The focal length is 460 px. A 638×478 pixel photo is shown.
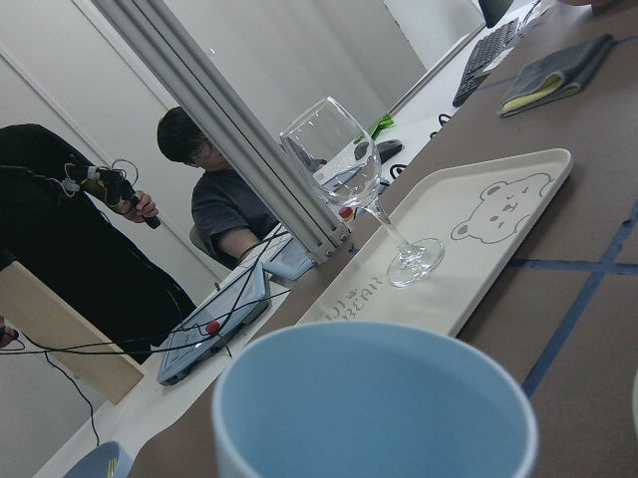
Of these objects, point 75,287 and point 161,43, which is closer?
point 161,43

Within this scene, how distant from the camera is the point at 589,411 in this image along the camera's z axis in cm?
25.9

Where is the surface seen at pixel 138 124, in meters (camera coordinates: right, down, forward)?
(-0.900, -0.580, 2.300)

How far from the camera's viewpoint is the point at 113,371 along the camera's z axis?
1080 millimetres

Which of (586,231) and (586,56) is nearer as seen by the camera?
(586,231)

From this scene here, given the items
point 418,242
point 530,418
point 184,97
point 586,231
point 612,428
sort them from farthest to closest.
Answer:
point 184,97
point 418,242
point 586,231
point 612,428
point 530,418

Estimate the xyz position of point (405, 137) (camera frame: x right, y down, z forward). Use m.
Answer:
(0.224, -0.271, 1.209)

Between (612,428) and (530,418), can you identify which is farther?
(612,428)

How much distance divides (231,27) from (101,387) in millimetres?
2102

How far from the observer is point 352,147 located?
0.425 m

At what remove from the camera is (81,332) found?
3.455 feet

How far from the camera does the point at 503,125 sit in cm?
62.4

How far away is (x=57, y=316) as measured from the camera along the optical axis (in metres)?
1.034

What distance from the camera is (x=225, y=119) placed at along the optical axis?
1.905 feet

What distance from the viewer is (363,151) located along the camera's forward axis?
0.429 m

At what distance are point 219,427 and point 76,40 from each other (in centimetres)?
251.8

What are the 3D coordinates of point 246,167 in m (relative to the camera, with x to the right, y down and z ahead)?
(-0.094, -0.095, 0.598)

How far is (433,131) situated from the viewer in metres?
1.106

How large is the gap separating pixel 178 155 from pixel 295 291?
94.7 cm

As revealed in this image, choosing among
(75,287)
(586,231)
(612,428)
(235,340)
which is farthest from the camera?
(75,287)

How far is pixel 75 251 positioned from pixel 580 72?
1.170 metres

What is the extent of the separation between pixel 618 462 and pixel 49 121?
8.003 ft

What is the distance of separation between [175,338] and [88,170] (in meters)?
0.450
